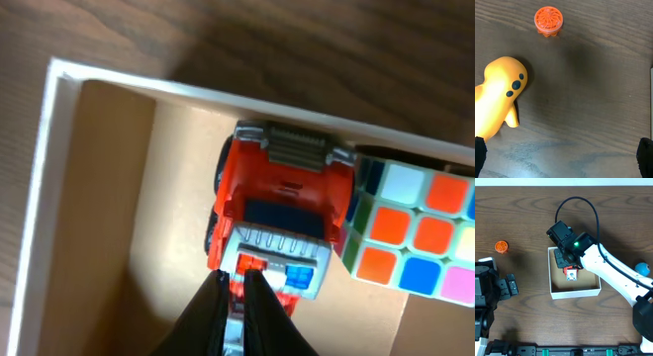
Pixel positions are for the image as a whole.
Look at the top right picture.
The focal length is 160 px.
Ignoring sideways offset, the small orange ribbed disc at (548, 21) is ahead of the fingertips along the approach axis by 0.24 m.
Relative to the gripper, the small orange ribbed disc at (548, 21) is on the left.
